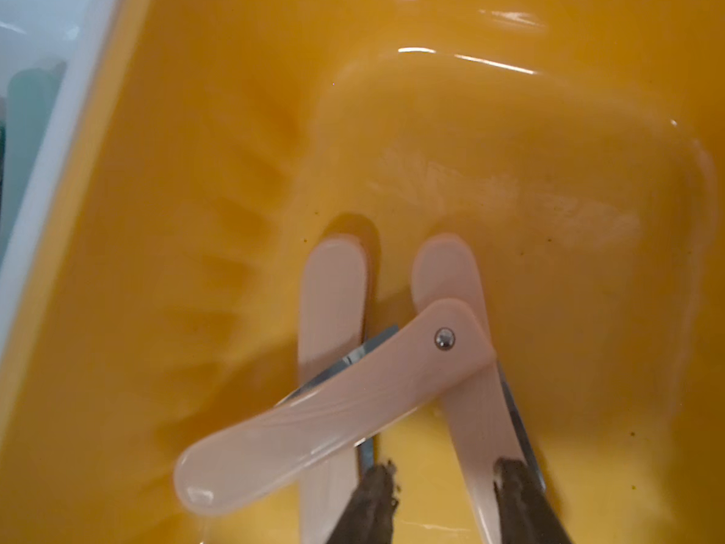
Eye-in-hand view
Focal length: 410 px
Prompt: From where this photo was taken, how far away is point (367, 358)? Use centimeters.
Response: 12.1 cm

Prompt: How far away from the viewer does point (323, 517) sit? Use centimeters.
Response: 13.3 cm

Prompt: Okay, point (198, 217) versus point (291, 304): which one's closer to the camera?
Response: Point (198, 217)

